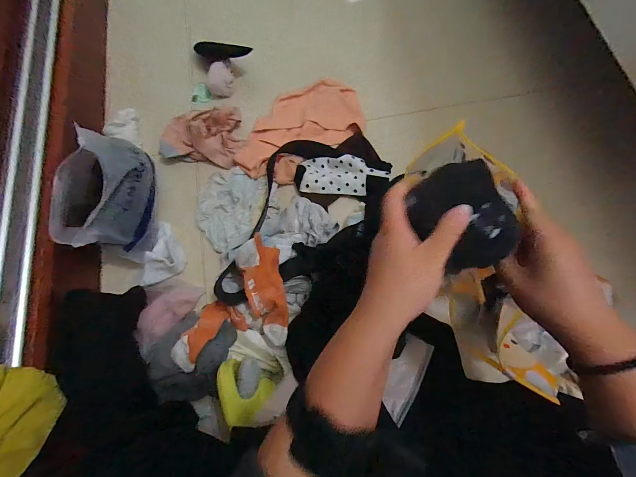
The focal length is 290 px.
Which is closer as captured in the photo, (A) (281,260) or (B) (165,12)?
(A) (281,260)

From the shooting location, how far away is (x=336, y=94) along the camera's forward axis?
603mm

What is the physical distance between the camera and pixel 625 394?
0.204 m

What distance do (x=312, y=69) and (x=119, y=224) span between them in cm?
62.0

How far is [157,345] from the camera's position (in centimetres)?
45.0

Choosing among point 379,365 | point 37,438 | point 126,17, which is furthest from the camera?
point 126,17

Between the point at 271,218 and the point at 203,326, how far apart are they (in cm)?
20.9

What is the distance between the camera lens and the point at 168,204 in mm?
552

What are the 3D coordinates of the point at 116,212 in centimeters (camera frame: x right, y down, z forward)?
(-30.0, -3.9, 43.4)

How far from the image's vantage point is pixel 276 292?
1.450 feet

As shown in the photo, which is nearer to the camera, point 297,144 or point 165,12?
point 297,144

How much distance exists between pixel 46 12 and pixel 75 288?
512mm

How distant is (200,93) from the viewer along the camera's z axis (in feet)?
2.031

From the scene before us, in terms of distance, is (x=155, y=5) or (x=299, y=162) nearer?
(x=299, y=162)

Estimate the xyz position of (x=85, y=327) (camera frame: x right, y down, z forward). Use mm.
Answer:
(-347, 133, 436)

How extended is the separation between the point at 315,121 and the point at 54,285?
0.512 m

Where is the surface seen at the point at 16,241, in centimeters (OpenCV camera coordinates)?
(-43.4, 0.4, 41.9)

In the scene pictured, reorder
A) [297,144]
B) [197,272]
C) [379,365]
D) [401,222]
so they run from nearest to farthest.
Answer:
[379,365] → [401,222] → [197,272] → [297,144]

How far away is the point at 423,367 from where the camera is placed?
1.361ft

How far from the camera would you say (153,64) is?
0.650m

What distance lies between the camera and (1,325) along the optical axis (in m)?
0.388

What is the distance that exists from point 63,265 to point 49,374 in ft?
0.495

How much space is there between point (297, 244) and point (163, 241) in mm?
236
